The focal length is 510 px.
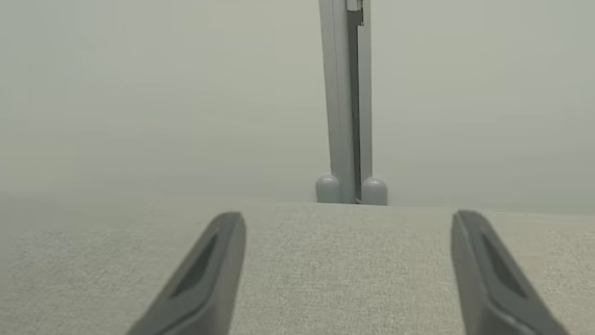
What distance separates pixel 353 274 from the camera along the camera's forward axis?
35.9 centimetres

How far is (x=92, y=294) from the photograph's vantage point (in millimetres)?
365

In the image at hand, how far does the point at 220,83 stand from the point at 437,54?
32.2cm

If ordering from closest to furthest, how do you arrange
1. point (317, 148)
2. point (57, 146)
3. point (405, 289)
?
point (405, 289), point (317, 148), point (57, 146)

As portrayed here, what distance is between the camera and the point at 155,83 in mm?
813

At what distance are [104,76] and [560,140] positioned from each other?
687 mm

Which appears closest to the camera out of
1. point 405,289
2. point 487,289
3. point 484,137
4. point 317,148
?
point 487,289

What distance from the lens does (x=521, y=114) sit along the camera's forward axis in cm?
68.7

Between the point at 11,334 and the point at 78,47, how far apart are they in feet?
1.92

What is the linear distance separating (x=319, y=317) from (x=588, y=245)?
22.4 centimetres

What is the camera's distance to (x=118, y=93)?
0.84 meters

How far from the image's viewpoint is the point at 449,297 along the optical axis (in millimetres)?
329

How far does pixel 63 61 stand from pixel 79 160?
6.80 inches

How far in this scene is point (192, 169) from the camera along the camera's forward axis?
2.837ft

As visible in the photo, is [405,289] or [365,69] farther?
[365,69]

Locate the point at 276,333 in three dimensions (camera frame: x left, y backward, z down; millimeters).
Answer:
(13, -309, 100)

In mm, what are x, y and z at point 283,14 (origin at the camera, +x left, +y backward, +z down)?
(19, -717, -211)

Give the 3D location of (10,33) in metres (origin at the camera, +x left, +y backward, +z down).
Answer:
(0.445, -0.839, -0.208)

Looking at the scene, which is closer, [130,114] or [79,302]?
[79,302]

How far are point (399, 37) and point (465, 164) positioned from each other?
21.0 centimetres

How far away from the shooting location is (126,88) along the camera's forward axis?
2.726 feet

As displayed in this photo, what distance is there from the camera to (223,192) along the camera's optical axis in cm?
86.7

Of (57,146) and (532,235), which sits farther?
(57,146)
